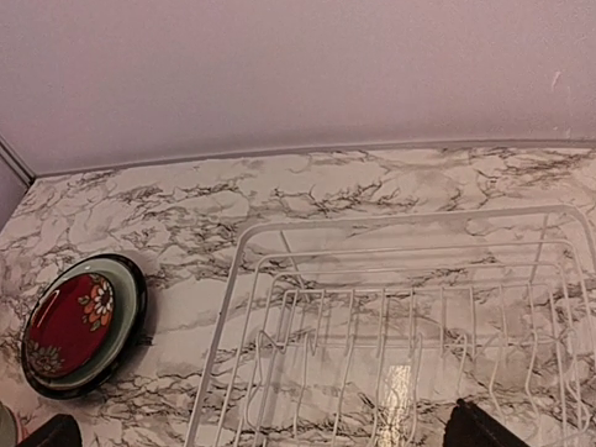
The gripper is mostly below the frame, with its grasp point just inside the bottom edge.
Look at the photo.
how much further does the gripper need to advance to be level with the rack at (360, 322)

0.272 metres

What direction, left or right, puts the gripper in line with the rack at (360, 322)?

right

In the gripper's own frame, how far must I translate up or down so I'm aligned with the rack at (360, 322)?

0.184 metres down

